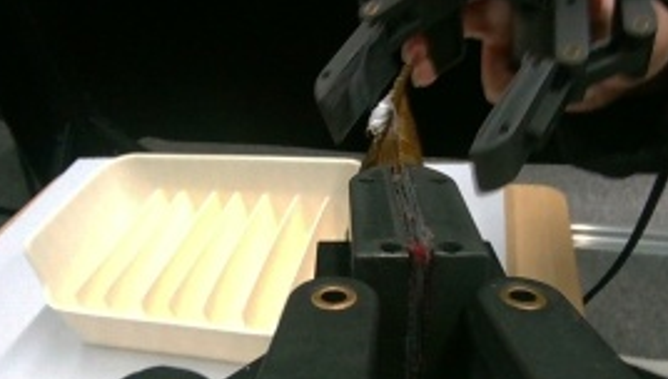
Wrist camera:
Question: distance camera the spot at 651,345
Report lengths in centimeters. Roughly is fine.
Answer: 113 cm

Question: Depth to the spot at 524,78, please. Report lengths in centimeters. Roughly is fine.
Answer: 16 cm

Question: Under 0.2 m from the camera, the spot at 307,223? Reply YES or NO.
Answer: NO

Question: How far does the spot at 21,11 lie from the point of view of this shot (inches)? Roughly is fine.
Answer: 51 in

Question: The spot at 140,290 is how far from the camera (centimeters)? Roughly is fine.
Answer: 39 cm

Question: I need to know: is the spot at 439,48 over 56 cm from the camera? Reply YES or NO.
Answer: NO

